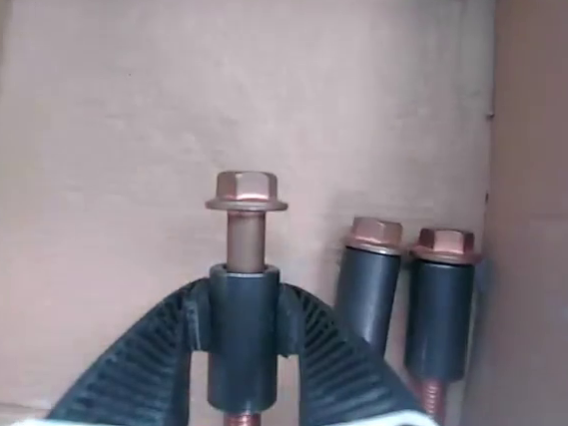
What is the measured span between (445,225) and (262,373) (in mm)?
76

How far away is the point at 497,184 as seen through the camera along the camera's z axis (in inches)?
5.76

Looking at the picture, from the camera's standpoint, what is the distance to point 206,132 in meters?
0.158

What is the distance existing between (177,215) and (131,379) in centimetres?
7.8

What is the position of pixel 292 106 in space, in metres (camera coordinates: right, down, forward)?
(0.003, -0.036, 0.154)

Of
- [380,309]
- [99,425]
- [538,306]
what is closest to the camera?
[99,425]

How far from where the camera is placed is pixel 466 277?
0.135m

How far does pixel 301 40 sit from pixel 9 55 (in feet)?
0.346

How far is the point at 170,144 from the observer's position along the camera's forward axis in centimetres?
15.9

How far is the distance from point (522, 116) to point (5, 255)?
179mm

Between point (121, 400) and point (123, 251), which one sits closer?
point (121, 400)

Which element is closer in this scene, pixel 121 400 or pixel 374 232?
pixel 121 400

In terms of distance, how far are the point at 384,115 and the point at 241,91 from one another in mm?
49

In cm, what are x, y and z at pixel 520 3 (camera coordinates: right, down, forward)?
(7.3, -6.5, 13.9)

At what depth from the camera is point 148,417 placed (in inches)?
3.18

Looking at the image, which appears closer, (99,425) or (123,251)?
(99,425)

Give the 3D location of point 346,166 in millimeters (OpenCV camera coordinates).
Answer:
(21, -16, 152)

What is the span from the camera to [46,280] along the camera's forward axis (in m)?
0.164

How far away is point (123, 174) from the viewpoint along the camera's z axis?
6.35 inches

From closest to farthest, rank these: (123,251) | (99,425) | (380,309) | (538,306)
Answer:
(99,425)
(538,306)
(380,309)
(123,251)

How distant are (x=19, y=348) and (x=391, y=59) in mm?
165

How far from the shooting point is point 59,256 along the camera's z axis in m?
0.164

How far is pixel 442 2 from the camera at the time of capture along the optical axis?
14.8cm
